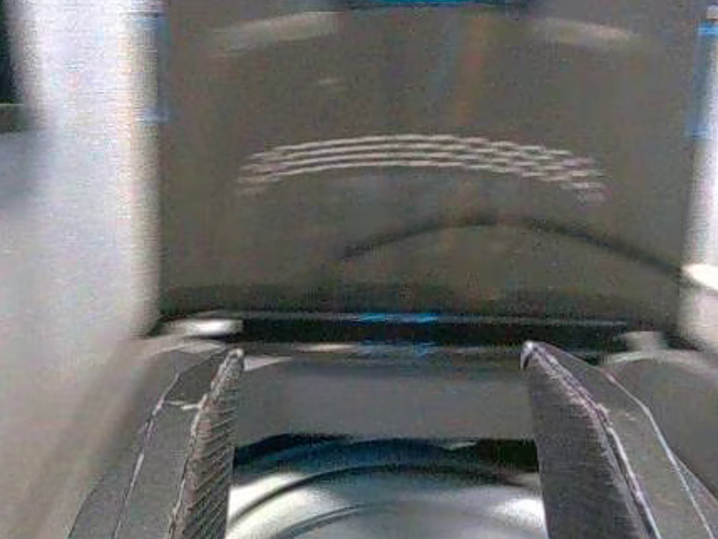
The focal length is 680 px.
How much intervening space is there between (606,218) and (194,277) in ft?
1.075

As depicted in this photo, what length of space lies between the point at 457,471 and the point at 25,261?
451 mm

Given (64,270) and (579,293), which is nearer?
(579,293)

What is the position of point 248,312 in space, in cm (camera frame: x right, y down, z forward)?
(-8.8, 3.4, 53.4)

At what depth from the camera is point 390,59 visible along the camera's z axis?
504mm

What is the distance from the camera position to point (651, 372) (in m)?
0.525

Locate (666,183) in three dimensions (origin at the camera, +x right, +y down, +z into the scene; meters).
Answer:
(0.237, -0.067, 0.548)

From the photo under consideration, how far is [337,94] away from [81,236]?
326 millimetres

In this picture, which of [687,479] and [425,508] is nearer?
[687,479]

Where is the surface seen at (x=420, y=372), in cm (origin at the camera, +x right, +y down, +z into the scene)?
(4.7, 7.9, 53.1)

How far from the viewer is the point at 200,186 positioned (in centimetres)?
51.2

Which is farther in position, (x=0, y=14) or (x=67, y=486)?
(x=0, y=14)

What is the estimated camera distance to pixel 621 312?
57.0cm

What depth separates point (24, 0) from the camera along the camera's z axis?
586 mm

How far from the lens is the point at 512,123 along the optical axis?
0.529 metres

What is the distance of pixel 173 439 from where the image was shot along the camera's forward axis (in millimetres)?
80

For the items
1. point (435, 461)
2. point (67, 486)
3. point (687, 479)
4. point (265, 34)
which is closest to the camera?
point (687, 479)

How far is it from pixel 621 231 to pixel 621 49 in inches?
5.43

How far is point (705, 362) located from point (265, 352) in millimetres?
329

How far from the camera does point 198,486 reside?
0.252 ft

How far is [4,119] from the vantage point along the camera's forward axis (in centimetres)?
56.2

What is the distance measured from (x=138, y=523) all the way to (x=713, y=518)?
0.060 meters

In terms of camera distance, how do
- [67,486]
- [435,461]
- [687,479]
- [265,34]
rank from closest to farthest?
[687,479] < [67,486] < [265,34] < [435,461]
